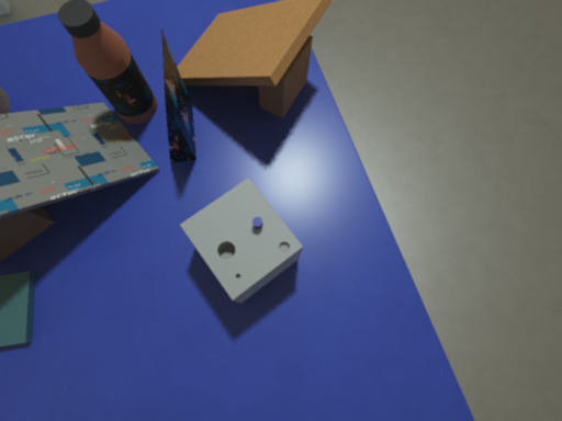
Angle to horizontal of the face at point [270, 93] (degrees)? 90°
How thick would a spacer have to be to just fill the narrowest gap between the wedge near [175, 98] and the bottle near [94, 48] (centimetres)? 1.3 cm
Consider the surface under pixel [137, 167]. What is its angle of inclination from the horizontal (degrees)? 36°
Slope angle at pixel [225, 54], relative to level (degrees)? 33°
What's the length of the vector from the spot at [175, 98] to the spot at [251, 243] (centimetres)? 16.2 cm
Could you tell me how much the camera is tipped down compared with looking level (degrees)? 73°
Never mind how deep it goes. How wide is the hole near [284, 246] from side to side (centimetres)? 1.0 cm
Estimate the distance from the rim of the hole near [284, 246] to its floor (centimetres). 0.4 cm
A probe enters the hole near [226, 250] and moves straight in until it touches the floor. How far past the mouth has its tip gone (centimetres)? 1.5 cm
